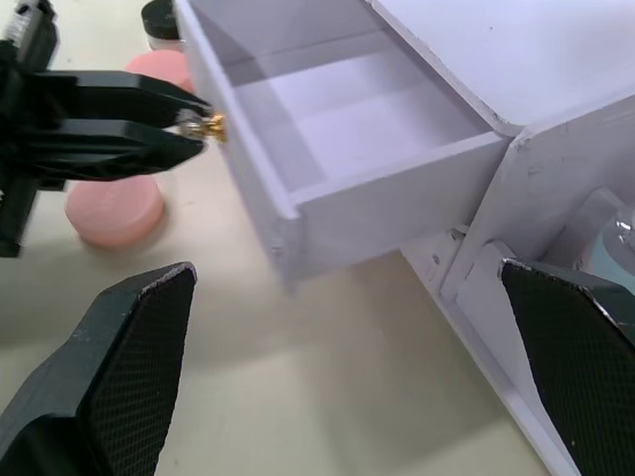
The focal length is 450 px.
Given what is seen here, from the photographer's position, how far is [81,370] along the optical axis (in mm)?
59

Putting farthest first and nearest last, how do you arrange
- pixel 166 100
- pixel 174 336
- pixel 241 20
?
pixel 241 20
pixel 166 100
pixel 174 336

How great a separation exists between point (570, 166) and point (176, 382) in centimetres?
15.5

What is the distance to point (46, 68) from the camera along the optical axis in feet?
0.645

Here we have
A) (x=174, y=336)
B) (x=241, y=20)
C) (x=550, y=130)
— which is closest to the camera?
(x=174, y=336)

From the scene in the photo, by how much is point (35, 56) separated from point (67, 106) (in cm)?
2.6

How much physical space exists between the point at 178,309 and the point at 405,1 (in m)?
0.169

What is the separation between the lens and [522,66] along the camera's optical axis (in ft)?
0.536

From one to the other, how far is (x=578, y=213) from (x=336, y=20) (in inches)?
6.19

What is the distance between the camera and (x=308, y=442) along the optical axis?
0.196 metres

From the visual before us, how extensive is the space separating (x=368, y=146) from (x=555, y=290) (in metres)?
0.139

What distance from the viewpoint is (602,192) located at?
18.5 cm

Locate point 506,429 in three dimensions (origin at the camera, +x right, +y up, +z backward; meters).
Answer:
(0.084, -0.085, -0.202)

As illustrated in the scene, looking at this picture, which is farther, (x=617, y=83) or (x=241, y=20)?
(x=241, y=20)

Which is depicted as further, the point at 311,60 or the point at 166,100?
the point at 311,60

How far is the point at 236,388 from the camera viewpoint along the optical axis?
0.688 ft

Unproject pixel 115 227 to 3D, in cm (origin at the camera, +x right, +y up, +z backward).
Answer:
(-11.4, 0.6, -25.2)

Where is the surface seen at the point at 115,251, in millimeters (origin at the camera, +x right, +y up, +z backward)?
(-115, -8, -254)

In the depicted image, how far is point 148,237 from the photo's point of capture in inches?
10.29

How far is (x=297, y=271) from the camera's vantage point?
163 millimetres

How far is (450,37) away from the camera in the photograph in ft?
0.578

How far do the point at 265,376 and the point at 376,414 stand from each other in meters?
0.054

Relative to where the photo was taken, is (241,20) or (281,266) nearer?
(281,266)
